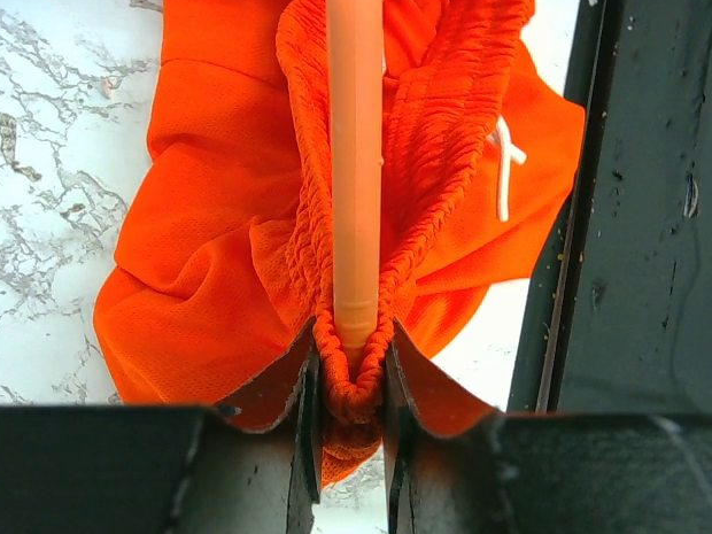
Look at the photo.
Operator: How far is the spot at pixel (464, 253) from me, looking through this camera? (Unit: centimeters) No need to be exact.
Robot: 24
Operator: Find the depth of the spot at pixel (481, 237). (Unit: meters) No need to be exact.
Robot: 0.24
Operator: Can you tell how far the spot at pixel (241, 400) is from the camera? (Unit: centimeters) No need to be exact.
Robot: 8
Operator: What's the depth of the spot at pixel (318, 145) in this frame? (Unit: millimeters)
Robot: 155
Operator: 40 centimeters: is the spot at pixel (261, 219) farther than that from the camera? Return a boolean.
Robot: false
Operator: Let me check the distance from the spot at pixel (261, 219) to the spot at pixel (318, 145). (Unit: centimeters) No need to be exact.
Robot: 6
